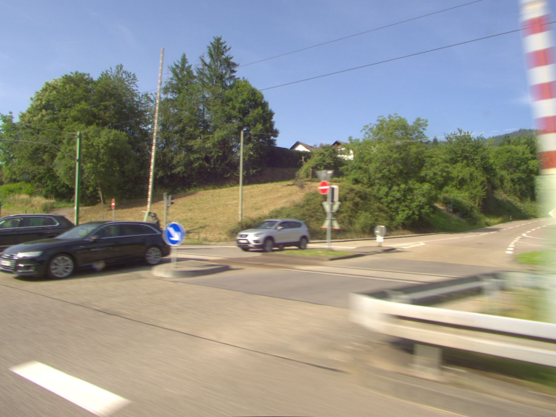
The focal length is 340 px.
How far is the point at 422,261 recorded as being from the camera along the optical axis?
46.5 ft

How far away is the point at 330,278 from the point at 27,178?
48053mm

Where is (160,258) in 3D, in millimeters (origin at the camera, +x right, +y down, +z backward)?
(-3916, 1606, -11208)

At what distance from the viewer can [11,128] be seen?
44.7 m

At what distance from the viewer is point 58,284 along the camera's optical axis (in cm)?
773

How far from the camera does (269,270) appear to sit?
995 centimetres

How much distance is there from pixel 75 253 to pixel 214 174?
128 feet

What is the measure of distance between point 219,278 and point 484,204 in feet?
262

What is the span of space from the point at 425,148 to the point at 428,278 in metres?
38.2

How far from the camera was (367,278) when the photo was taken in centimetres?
881

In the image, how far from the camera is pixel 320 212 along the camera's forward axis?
110 ft

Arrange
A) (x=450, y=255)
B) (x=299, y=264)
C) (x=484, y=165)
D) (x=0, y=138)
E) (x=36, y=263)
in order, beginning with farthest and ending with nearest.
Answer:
1. (x=484, y=165)
2. (x=0, y=138)
3. (x=450, y=255)
4. (x=299, y=264)
5. (x=36, y=263)

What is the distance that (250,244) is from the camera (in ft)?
51.9

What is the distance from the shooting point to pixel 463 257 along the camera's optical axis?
17002 mm

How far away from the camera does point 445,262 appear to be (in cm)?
1449

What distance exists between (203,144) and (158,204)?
432 inches

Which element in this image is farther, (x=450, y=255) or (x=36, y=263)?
(x=450, y=255)

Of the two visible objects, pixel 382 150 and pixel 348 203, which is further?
pixel 382 150

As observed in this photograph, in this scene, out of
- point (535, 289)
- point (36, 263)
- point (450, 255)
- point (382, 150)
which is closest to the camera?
point (535, 289)

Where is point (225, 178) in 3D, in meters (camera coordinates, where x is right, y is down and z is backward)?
(-7.40, -4.07, -47.46)

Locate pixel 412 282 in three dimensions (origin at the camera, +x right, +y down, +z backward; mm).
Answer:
(3284, 1741, -8406)

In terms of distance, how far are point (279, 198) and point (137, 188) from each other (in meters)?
22.5

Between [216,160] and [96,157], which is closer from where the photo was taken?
[96,157]
